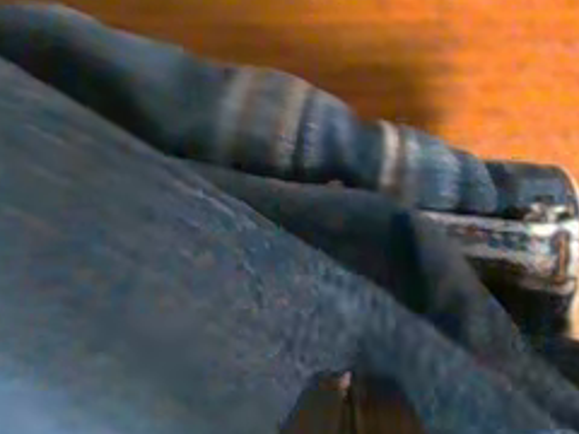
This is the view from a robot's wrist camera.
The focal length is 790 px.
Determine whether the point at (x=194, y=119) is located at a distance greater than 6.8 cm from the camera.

Yes

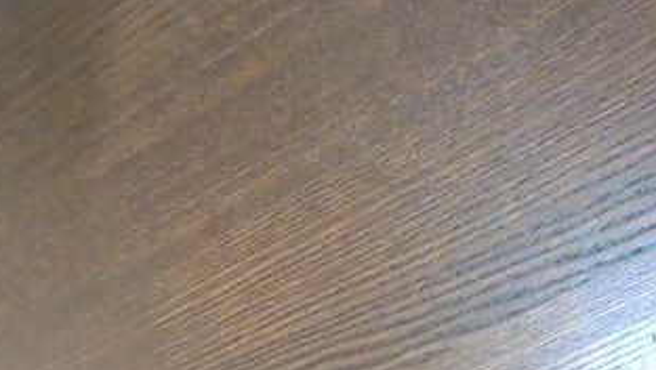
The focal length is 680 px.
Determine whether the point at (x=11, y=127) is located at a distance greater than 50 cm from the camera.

No

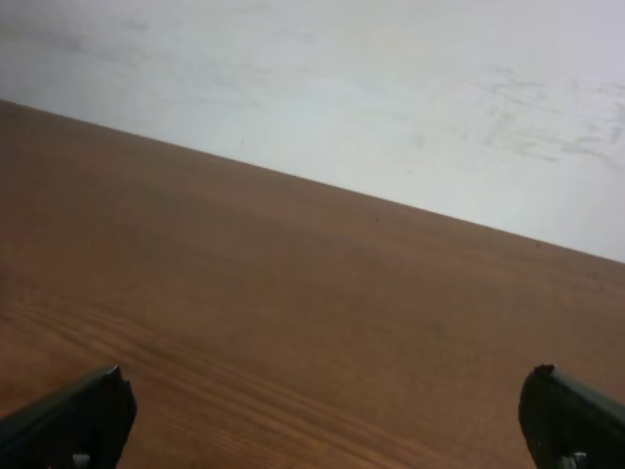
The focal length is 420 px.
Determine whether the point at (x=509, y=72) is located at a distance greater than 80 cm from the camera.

No

